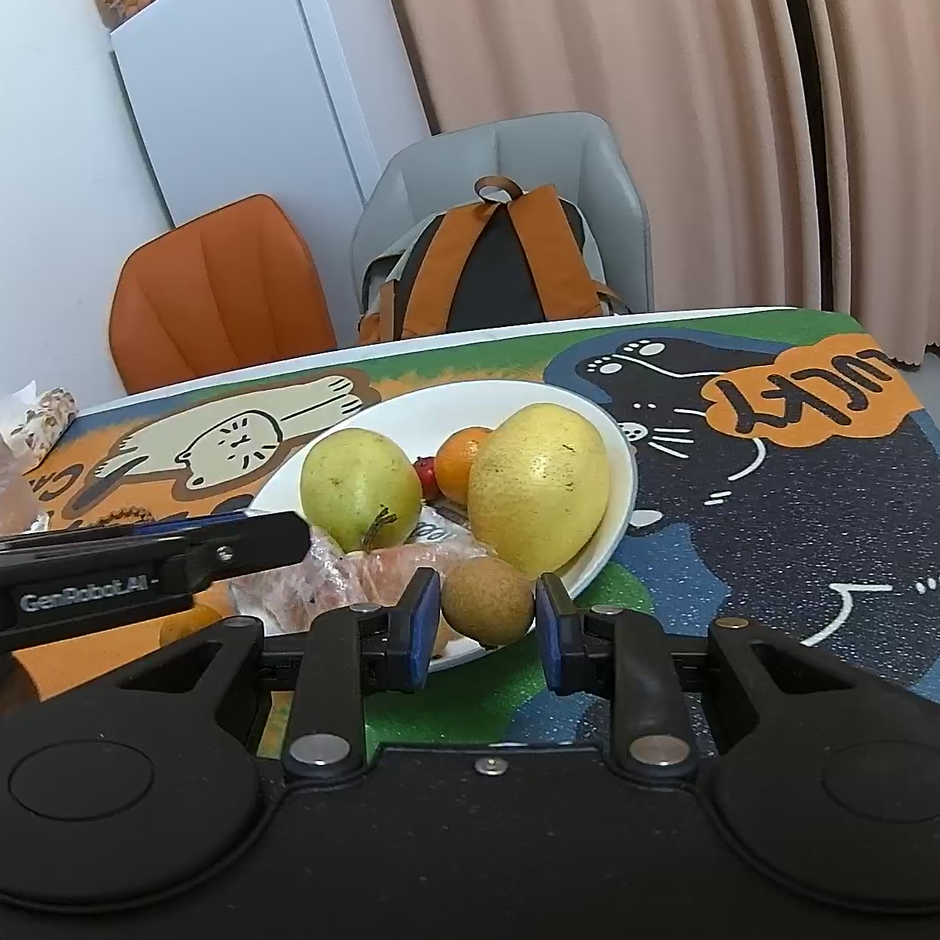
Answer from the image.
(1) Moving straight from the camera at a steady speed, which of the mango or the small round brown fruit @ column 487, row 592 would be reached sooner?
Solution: the small round brown fruit
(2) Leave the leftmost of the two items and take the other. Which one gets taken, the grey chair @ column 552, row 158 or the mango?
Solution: the grey chair
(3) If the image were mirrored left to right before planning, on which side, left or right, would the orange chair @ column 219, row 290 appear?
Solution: right
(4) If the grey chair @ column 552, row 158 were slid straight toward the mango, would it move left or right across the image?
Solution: left
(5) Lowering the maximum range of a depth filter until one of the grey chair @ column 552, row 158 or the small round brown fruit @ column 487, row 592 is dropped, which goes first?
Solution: the grey chair
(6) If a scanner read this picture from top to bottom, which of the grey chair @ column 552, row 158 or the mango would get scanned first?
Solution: the grey chair
